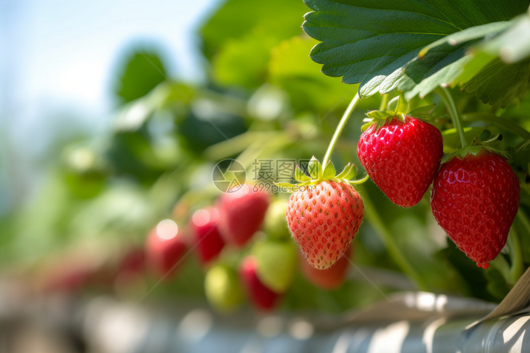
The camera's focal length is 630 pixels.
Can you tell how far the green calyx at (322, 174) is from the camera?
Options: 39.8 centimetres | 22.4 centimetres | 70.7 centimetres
22.4 centimetres

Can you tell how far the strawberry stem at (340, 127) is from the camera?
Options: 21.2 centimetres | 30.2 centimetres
21.2 centimetres

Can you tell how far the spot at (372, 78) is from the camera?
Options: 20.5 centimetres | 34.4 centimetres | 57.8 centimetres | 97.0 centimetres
20.5 centimetres

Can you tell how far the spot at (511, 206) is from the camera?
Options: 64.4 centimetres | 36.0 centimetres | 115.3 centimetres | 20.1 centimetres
20.1 centimetres

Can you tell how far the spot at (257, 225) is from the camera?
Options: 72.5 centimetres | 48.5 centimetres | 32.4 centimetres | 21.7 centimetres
32.4 centimetres

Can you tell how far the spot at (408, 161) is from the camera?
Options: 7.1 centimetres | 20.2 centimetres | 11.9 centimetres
20.2 centimetres

